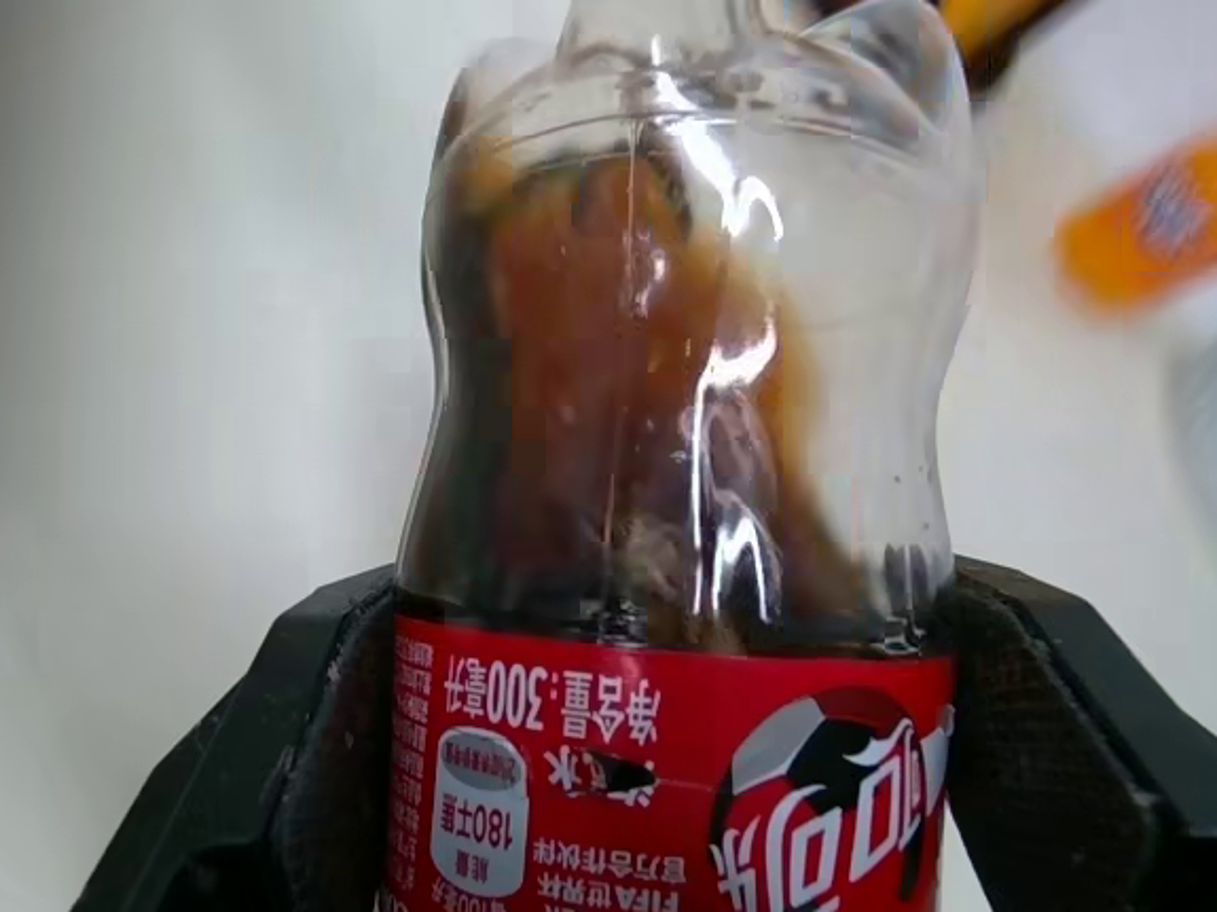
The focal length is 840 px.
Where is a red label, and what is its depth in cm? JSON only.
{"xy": [638, 830], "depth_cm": 6.5}
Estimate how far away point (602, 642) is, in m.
0.07
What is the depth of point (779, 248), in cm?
7.7
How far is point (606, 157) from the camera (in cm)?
7.8
